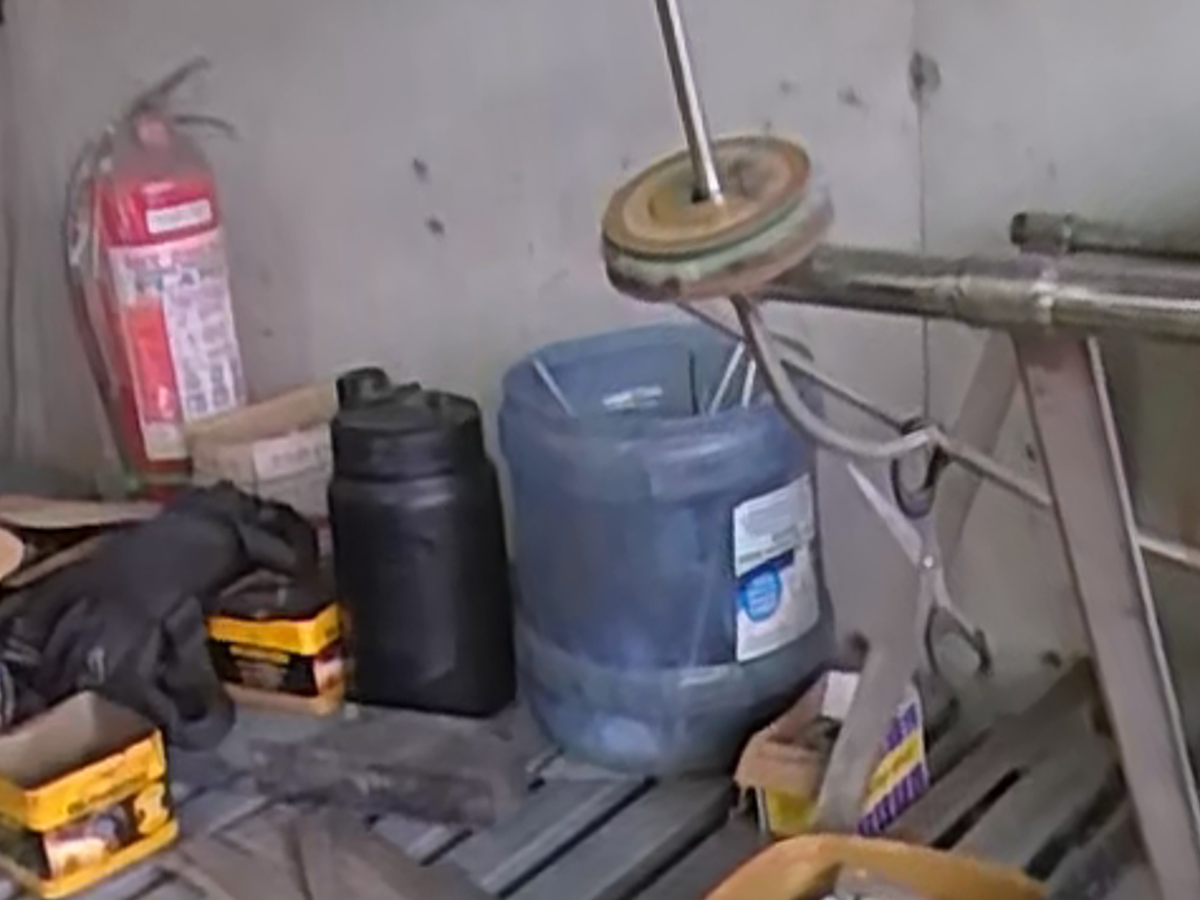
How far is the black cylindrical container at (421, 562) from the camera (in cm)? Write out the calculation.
Edge pixels: (379, 368), (417, 710)
True span ≈ 28.2 cm
Apparent span = √((417 − 379)² + (710 − 368)²) = 344 px
Focal length ≈ 1630 px
Depth = focal length × true span / apparent span = 1630 × 28.2 / 344 = 133.6 cm
